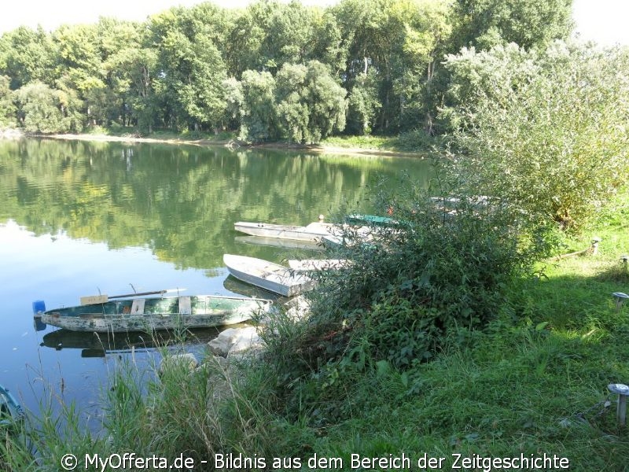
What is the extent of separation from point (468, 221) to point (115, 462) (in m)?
4.43

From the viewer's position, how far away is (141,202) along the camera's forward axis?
2502cm

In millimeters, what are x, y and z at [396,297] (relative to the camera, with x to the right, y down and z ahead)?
(910, 683, 5262)

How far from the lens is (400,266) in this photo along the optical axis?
5473mm

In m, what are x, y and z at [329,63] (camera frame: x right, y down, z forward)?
(1.68, -18.95, 52.19)

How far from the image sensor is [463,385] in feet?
13.8

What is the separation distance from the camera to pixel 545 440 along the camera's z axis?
3400 mm

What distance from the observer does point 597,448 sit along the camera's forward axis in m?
3.23

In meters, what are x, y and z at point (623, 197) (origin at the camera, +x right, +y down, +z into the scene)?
(7.02, -0.87, 10.78)

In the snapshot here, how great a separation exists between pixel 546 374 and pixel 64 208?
77.9 ft

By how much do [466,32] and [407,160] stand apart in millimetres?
13901

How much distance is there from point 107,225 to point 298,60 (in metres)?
38.6

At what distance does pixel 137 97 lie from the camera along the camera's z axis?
6028cm

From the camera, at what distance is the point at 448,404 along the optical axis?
4.02 metres

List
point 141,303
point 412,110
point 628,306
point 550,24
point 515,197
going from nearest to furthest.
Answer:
point 628,306, point 515,197, point 141,303, point 550,24, point 412,110

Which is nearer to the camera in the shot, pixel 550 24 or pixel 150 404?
pixel 150 404

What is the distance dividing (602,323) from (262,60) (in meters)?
55.3

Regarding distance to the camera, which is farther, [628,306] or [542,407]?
[628,306]

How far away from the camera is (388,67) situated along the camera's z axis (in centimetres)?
5291

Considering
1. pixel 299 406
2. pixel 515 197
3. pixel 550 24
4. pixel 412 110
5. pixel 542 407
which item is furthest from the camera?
pixel 412 110

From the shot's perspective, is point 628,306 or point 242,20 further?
point 242,20

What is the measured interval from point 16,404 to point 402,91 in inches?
1846

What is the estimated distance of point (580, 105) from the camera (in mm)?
9906
